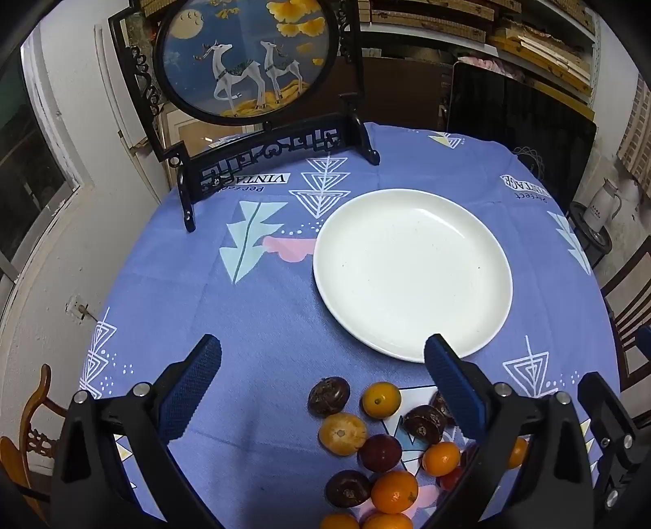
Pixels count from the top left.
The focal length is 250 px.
[INFO] measured distance the surface at column 291, row 296 to the surface at column 188, row 226 (centimetres): 23.1
[INFO] proximity winner the surface at column 188, row 344 vs the surface at column 463, row 351: surface at column 463, row 351
[INFO] closer one (the surface at column 188, row 226, the surface at column 291, row 296): surface at column 291, row 296
